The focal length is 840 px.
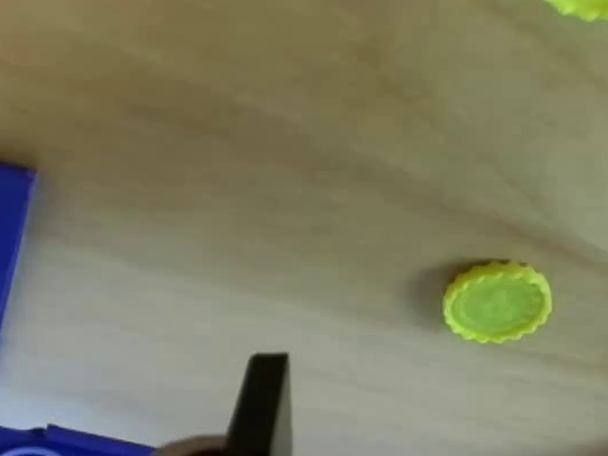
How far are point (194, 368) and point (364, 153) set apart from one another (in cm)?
10.9

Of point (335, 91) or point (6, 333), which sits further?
point (6, 333)

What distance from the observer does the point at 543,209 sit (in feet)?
0.729

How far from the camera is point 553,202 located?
0.724 feet

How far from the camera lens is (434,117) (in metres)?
0.203

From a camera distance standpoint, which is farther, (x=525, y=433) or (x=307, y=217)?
(x=525, y=433)

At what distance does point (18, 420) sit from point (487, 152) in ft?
0.653

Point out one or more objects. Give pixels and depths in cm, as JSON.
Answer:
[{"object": "lone round yellow plastic disc", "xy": [496, 302], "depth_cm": 24.2}]

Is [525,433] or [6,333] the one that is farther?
[525,433]

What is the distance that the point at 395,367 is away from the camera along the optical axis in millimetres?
277

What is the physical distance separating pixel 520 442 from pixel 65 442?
0.564 feet

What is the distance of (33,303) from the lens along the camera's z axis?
10.22 inches

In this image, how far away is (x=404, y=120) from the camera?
203 millimetres

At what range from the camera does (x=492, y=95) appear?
0.197 meters

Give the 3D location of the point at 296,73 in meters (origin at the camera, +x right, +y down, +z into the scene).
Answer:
(-0.002, -0.035, 0.196)

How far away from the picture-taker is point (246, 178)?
219 mm

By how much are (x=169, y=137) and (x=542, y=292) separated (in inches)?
4.48

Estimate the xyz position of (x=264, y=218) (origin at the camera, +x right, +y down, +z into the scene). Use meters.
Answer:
(-0.011, -0.002, 0.229)
